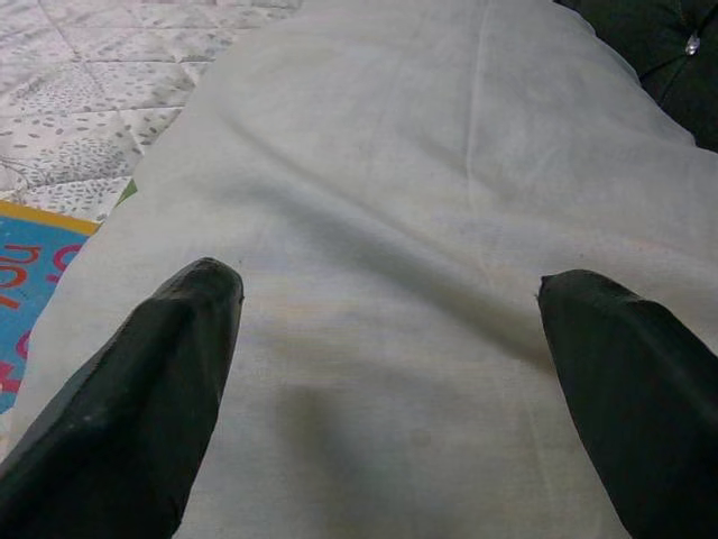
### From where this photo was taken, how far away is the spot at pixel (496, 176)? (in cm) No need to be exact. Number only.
15

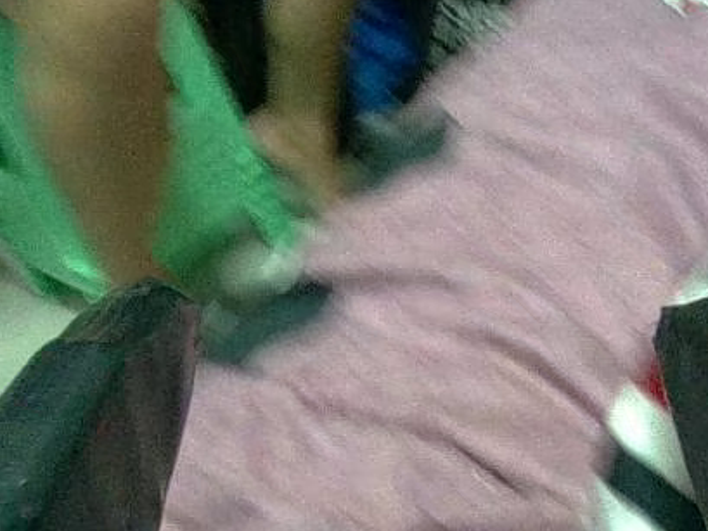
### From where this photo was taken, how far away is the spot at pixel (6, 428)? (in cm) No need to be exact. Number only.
6

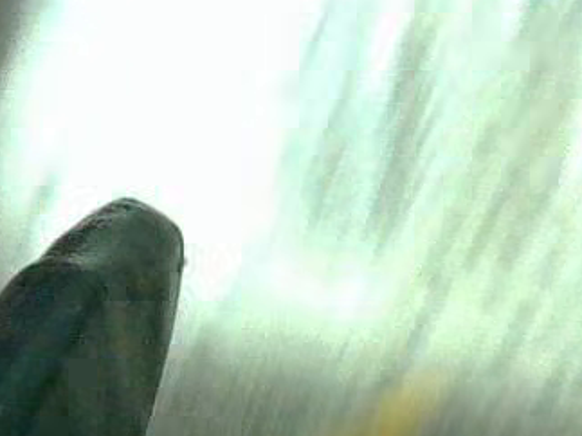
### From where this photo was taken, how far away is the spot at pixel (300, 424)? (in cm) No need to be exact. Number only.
20

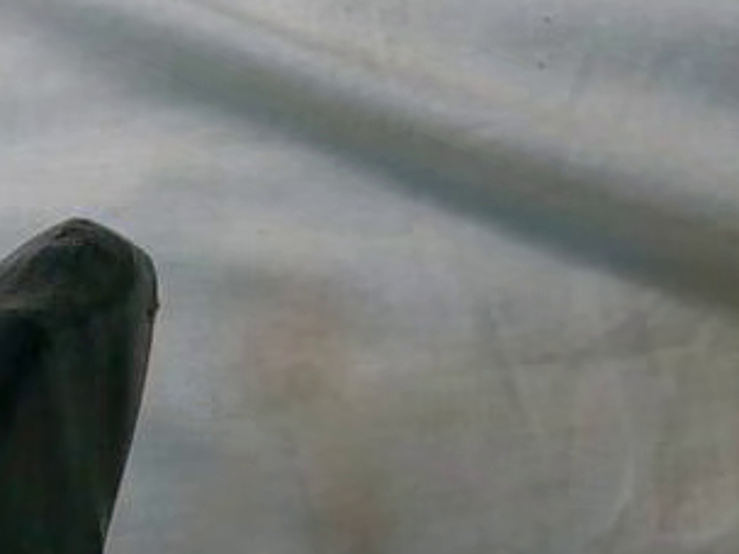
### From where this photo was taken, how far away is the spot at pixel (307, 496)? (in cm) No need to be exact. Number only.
14

